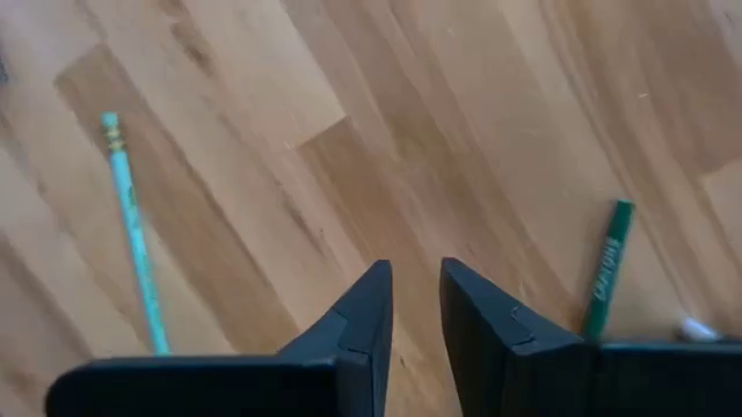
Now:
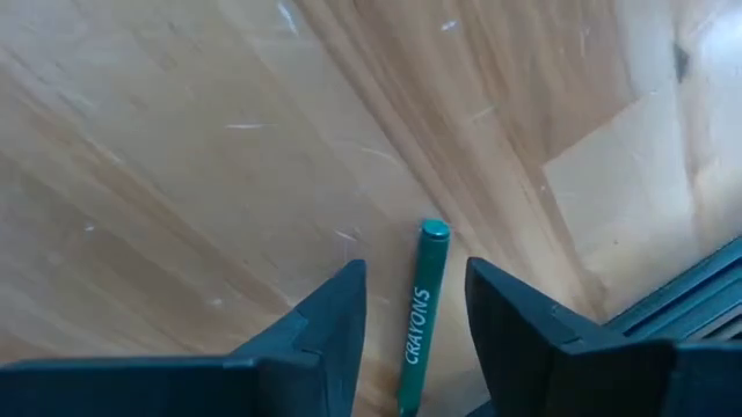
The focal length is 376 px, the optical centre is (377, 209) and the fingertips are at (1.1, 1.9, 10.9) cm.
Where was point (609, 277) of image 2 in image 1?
out of view
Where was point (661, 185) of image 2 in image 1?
out of view
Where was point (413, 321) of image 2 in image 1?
[603, 263]
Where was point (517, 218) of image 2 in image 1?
[682, 212]
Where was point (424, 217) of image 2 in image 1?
[618, 197]
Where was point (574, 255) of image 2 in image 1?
[728, 247]
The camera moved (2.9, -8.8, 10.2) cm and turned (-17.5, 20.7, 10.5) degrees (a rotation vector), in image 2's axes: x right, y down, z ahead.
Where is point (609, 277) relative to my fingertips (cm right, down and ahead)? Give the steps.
Same point in image 1: out of view, so can't triangulate
Depth by eye: about 15.0 cm
Right of the camera: about 9.4 cm
Down from the camera: about 2.8 cm
Offset = (right, down, depth) - fingertips = (9.4, 2.8, 15.0) - (1.1, 1.9, 10.9) = (8.3, 0.9, 4.1) cm
Between the fingers? no
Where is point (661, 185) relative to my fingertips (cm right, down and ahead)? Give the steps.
Same point in image 1: out of view, so can't triangulate
Depth by eye: about 13.3 cm
Right of the camera: about 10.2 cm
Down from the camera: about -0.8 cm
Offset = (right, down, depth) - fingertips = (10.2, -0.8, 13.3) - (1.1, 1.9, 10.9) = (9.1, -2.7, 2.4) cm
Between the fingers? no
